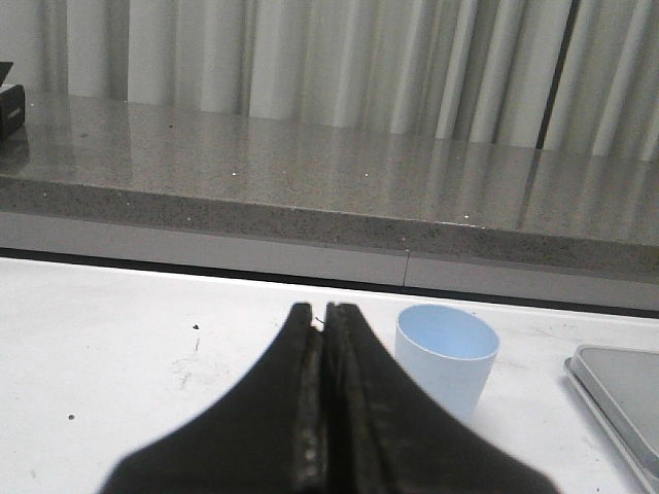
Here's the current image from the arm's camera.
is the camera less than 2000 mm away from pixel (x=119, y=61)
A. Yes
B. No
A

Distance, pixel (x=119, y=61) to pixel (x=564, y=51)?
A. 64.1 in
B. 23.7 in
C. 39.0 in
C

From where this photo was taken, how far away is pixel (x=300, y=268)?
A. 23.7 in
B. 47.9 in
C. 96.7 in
A

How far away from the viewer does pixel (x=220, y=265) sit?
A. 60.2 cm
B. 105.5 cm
A

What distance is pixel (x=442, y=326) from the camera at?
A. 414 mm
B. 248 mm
A

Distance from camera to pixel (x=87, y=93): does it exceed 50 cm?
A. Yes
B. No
A

